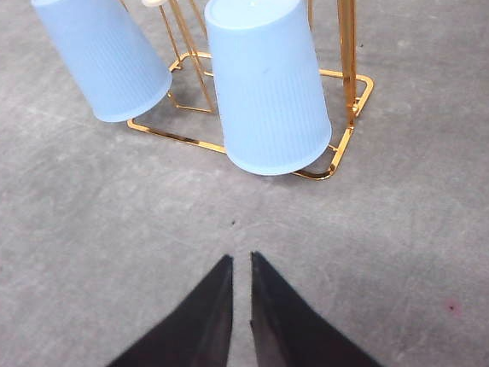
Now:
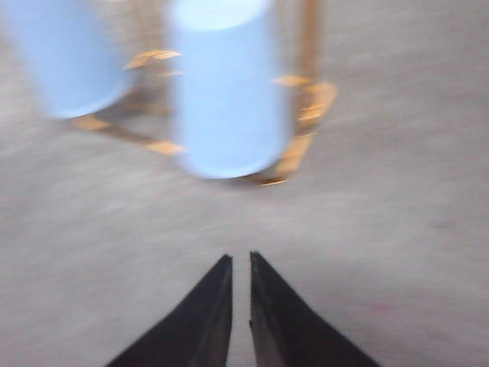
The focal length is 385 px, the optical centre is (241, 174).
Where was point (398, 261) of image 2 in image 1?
[460, 256]
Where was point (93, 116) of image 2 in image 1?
[139, 118]
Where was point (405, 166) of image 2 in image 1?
[463, 155]
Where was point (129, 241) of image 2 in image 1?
[179, 240]
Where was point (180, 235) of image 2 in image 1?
[229, 233]
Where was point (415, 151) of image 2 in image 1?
[472, 139]
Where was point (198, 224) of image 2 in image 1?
[246, 222]
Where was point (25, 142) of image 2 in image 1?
[77, 146]
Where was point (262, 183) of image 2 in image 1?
[310, 179]
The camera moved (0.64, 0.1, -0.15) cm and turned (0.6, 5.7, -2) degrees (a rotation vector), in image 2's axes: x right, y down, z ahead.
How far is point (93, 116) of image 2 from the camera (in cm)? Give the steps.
In image 1: (139, 118)
Lens distortion: small
Corrected for the turn = (139, 118) rotated by (-0.6, -5.7, 2) degrees = (99, 116)
Parallax in x = 99 - 93 = 6 px, too small to triangulate
Depth: about 40.5 cm
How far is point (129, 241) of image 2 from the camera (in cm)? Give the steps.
In image 1: (179, 240)
Lens distortion: small
Corrected for the turn = (179, 240) rotated by (-0.6, -5.7, 2) degrees = (136, 243)
Parallax in x = 136 - 129 = 7 px, too small to triangulate
Depth: about 30.3 cm
